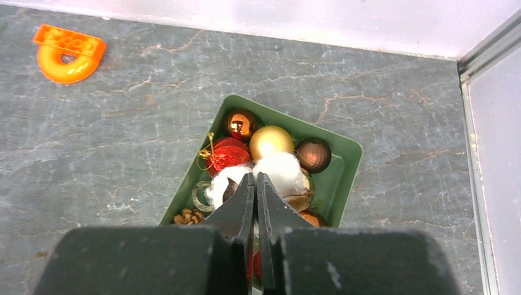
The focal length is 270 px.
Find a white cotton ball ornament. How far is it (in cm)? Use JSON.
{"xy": [279, 165], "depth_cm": 14.4}
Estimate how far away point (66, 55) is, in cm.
41.1
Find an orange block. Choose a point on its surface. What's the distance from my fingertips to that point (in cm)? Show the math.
Where the fingertips would meet: pixel (257, 179), depth: about 14.9 cm
Orange block: pixel (60, 41), depth: about 40.2 cm
Ahead = object depth - fingertip depth = 40.2 - 14.9 = 25.3 cm
Right of the fingertips: about -30.3 cm
Down from the fingertips: about -18.1 cm
Total distance = sqrt(ahead^2 + right^2 + down^2) = sqrt(25.3^2 + (-30.3)^2 + (-18.1)^2) = 43.4 cm
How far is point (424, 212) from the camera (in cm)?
35.2
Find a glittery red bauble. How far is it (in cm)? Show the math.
Location: (230, 156)
Opposite edges: (206, 165), (244, 149)
Apparent span = sqrt((244 - 206)^2 + (165 - 149)^2) = 41 px
Physical span: about 4.8 cm
Depth = focal length * physical span / apparent span = 270 * 4.8 / 41 = 31.6 cm
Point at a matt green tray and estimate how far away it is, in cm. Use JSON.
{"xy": [333, 179], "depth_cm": 36.1}
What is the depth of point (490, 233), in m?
0.369
